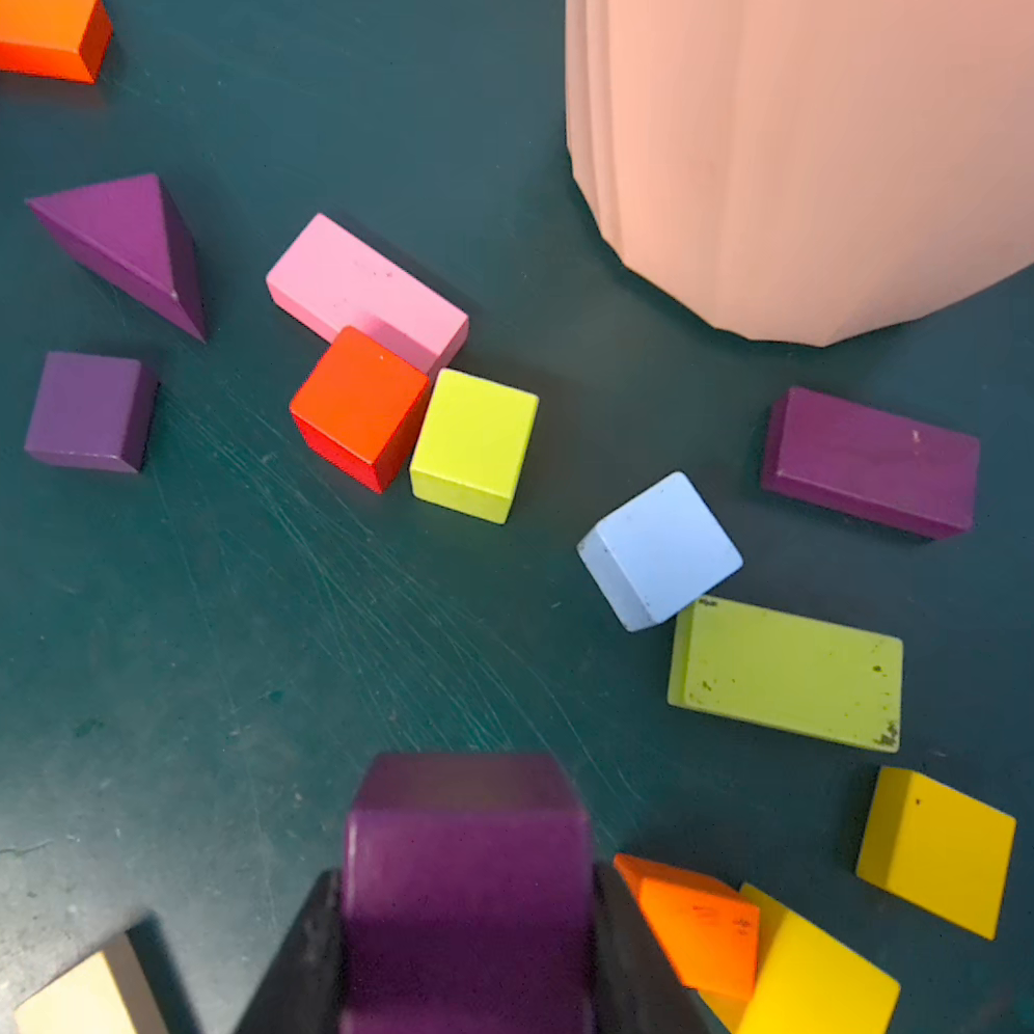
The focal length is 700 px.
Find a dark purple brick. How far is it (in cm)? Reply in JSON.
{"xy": [467, 891], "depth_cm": 8.2}
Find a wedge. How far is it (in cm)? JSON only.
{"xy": [128, 240], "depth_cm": 20.8}
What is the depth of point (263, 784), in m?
0.201
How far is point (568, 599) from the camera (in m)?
0.216
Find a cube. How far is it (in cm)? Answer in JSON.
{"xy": [88, 412], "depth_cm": 21.1}
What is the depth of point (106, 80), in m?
0.257
